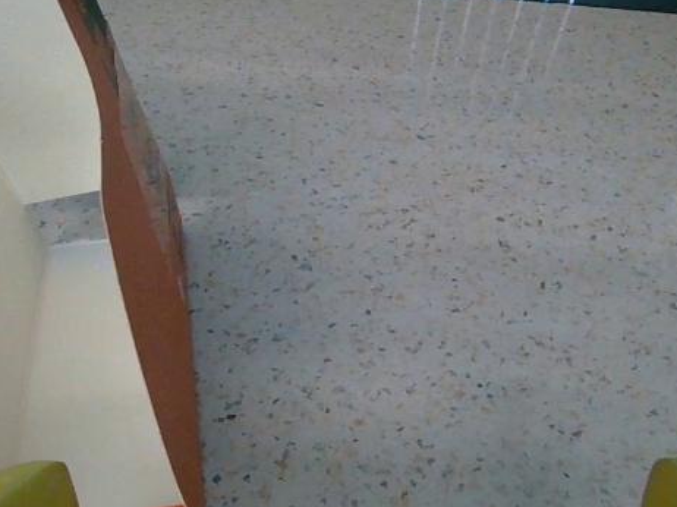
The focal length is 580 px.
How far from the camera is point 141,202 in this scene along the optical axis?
5.82 inches

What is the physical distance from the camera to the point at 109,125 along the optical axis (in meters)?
0.134

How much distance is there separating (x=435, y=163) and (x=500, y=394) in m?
0.127

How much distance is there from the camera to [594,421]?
0.186m

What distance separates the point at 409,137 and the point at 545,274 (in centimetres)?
10.4

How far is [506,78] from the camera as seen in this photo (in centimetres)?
34.2

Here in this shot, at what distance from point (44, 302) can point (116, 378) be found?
45 mm

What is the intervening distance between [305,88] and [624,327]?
0.668 ft

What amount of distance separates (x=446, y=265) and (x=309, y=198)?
0.068m

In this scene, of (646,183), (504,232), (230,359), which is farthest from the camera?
(646,183)

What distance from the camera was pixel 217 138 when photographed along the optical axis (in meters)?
0.284

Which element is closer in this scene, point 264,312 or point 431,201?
point 264,312

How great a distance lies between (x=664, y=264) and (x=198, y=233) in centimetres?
19.7

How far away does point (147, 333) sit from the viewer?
13.6 cm

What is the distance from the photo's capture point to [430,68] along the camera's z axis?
1.134 feet

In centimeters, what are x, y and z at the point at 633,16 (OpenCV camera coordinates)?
(21.4, -17.1, 41.5)

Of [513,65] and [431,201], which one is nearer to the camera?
[431,201]

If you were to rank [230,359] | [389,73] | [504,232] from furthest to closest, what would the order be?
[389,73] > [504,232] > [230,359]

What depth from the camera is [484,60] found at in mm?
355

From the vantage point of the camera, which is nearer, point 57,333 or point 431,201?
point 57,333

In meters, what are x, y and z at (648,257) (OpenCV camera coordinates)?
(0.133, 0.002, 0.242)

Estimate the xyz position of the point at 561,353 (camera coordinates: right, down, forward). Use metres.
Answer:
(0.081, 0.036, 0.205)

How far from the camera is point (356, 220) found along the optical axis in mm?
249
